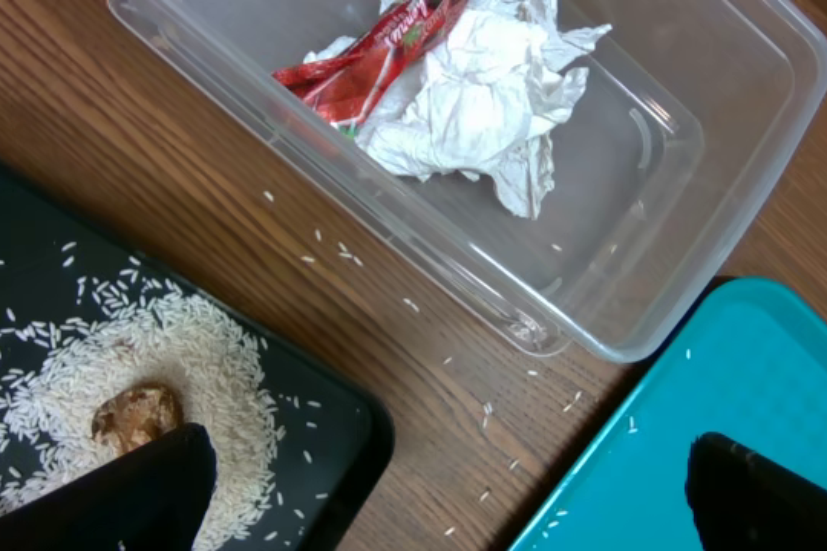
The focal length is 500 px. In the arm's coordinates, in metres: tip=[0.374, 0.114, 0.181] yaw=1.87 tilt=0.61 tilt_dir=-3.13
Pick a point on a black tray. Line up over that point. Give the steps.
Black tray: at (17, 228)
Going straight down, the gripper lands at: (384, 379)
Offset right in the picture: about -0.186 m
Offset up in the picture: about 0.075 m
Picture right, in the arm's axes = (cos(yaw), sin(yaw)) = (cos(1.87), sin(1.87)) = (-0.295, 0.956)
Picture up, in the arm's axes = (-sin(yaw), cos(yaw)) = (-0.956, -0.295)
Move = offset right * picture right + offset up * picture up = -0.186 * (-0.295, 0.956) + 0.075 * (-0.956, -0.295) = (-0.017, -0.200) m
Target = tip + move = (0.374, 0.114) + (-0.017, -0.200) = (0.357, -0.086) m
Length of the move = sqrt((-0.017)^2 + (-0.200)^2) = 0.201 m
Already lined up (within 0.02 m)? 0.201 >= 0.02, so no
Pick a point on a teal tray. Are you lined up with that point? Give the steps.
Teal tray: at (760, 380)
Going straight down, the gripper lands at: (384, 379)
Offset right in the picture: about 0.238 m
Offset up in the picture: about -0.002 m
Picture right, in the arm's axes = (cos(yaw), sin(yaw)) = (cos(1.87), sin(1.87)) = (-0.295, 0.956)
Picture up, in the arm's axes = (-sin(yaw), cos(yaw)) = (-0.956, -0.295)
Move = offset right * picture right + offset up * picture up = 0.238 * (-0.295, 0.956) + (-0.002) * (-0.956, -0.295) = (-0.068, 0.228) m
Target = tip + move = (0.374, 0.114) + (-0.068, 0.228) = (0.306, 0.342) m
Length of the move = sqrt((-0.068)^2 + 0.228^2) = 0.238 m
Lined up (within 0.02 m)? 0.238 >= 0.02, so no
